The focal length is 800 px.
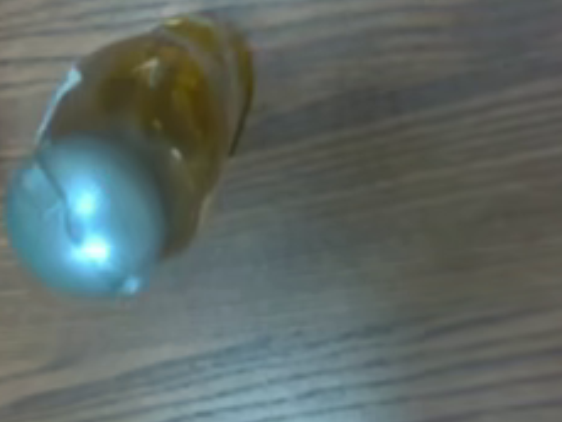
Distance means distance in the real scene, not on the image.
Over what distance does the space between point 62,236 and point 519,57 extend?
206 millimetres

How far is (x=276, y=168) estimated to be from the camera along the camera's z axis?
1.012 ft

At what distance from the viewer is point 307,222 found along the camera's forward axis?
314 millimetres

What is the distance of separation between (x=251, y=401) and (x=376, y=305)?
6.5cm

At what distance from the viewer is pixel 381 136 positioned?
1.002 ft

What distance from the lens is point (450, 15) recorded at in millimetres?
294

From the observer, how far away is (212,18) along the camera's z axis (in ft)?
0.963

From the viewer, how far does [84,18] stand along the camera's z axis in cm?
29.3

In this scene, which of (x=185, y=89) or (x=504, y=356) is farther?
(x=504, y=356)

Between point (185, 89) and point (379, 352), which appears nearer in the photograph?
point (185, 89)

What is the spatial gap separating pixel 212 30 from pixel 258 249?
0.287 ft

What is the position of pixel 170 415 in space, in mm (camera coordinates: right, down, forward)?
(-47, 87, 337)

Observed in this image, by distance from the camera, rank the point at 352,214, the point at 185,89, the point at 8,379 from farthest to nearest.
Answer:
the point at 8,379
the point at 352,214
the point at 185,89

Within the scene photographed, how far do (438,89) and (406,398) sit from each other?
0.122 meters

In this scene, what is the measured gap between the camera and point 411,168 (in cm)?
30.8

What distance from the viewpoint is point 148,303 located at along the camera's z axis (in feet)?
1.061

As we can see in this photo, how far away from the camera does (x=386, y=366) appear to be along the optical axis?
0.330 meters

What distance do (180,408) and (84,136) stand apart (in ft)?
0.713

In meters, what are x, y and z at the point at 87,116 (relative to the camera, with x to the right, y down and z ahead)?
(-0.037, -0.018, 0.149)

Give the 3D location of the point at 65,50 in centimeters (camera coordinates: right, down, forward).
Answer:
(-8.3, -6.2, 29.6)

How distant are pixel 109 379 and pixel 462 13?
0.648 feet

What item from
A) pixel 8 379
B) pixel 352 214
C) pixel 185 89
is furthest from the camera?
pixel 8 379
